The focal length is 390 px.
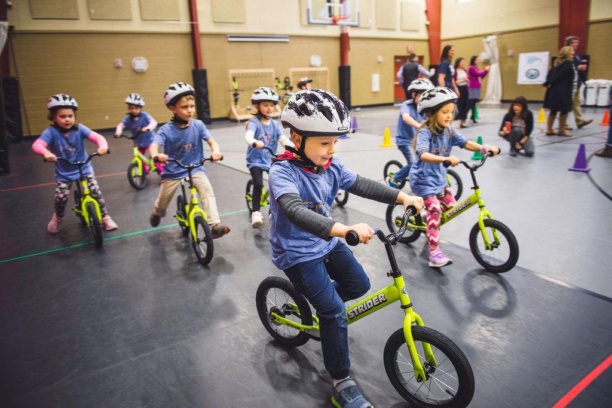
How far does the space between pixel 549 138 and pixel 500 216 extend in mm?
6040

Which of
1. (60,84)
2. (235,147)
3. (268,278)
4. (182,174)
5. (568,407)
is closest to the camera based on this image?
(568,407)

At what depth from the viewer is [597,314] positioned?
2744 mm

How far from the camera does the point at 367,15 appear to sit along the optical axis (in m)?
19.3

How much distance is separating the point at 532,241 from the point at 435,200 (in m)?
1.21

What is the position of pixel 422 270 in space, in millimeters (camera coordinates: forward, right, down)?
(3562, 1060, 599)

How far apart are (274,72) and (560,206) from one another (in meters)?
14.6

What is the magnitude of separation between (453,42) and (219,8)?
1245cm

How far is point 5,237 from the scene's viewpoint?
4.88m

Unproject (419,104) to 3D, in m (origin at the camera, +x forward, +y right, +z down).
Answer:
(3.46, 1.00, -0.88)

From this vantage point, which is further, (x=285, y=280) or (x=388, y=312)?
(x=388, y=312)

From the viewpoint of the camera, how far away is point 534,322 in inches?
107

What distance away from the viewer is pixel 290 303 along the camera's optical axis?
102 inches

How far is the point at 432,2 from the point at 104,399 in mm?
23293

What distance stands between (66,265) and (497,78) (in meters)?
19.6

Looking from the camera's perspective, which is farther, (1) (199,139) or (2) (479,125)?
(2) (479,125)

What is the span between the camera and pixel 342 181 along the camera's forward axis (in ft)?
7.43

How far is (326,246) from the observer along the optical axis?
2.18 metres

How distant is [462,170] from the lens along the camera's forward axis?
691 centimetres

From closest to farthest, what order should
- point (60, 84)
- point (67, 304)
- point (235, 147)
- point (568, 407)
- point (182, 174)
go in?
point (568, 407)
point (67, 304)
point (182, 174)
point (235, 147)
point (60, 84)

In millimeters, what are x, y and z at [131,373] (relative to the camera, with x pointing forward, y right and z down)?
(2449, -1091, 1053)

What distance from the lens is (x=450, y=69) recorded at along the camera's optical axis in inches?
403
